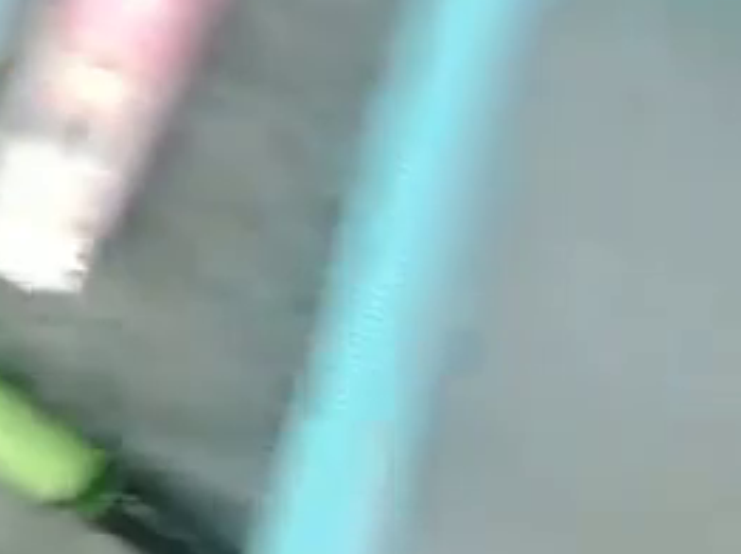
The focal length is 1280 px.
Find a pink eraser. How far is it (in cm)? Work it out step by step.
Position in the image: (132, 7)
Edges: (17, 76), (156, 140)
Size in the image = √((156 − 17)² + (140 − 76)²) = 153 px
Physical size ≈ 2.3 cm
Distance from the camera = focal length × physical size / size in the image = 1280 × 2.3 / 153 = 19.2 cm
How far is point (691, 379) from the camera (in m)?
0.223
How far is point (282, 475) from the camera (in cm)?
22.9
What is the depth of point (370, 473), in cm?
22.9
